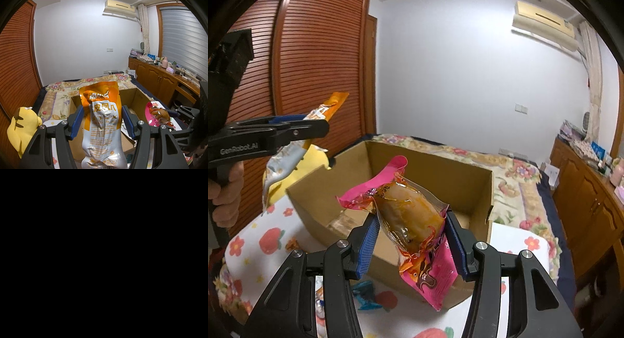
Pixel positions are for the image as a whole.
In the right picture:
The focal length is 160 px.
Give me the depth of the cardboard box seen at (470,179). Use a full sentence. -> The depth of the cardboard box seen at (470,179) is 12 in.
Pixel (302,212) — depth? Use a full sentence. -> The range from the camera to pixel (302,212) is 8 in.
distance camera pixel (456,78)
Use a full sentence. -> The camera sees pixel (456,78) at a depth of 63 in.
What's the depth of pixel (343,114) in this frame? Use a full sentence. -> Judging by eye, pixel (343,114) is 39 in from the camera.
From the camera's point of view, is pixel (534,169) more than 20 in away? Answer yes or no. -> yes
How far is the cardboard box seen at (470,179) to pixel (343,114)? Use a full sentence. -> From the cardboard box seen at (470,179) to pixel (343,114) it is 40 in.
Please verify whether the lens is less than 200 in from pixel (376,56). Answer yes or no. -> yes
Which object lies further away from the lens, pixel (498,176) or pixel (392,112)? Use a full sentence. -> Between pixel (498,176) and pixel (392,112), the more distant from the lens is pixel (392,112).
